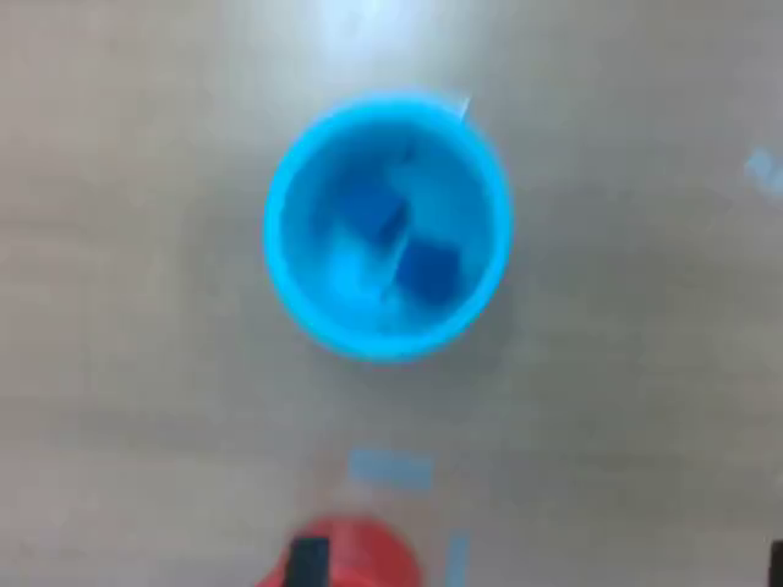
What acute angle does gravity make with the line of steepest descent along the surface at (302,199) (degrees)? 8
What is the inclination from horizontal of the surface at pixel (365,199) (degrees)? 15
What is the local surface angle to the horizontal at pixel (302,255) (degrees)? 86
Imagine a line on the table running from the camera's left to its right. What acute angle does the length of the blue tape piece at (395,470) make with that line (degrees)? 8
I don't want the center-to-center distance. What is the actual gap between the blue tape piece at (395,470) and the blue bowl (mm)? 73
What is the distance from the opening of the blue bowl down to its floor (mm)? 73
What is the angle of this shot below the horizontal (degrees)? 80
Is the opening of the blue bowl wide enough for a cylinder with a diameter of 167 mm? no
